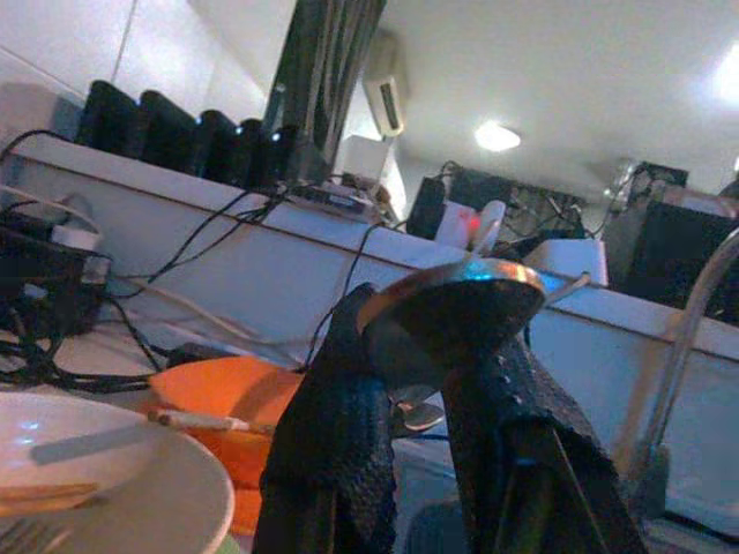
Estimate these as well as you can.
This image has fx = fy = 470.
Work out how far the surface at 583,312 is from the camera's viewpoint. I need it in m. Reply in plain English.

Looking through the camera, the surface at 583,312 is about 0.521 m away.

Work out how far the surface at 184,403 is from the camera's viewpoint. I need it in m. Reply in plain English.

Looking through the camera, the surface at 184,403 is about 0.366 m away.

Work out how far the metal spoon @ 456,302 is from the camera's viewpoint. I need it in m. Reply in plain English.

Looking through the camera, the metal spoon @ 456,302 is about 0.064 m away.

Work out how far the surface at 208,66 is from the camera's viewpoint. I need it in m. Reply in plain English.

Looking through the camera, the surface at 208,66 is about 1.031 m away.

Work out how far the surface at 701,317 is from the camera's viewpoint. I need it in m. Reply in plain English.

Looking through the camera, the surface at 701,317 is about 0.473 m away.

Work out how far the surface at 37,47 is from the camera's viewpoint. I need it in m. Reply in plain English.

Looking through the camera, the surface at 37,47 is about 0.653 m away.

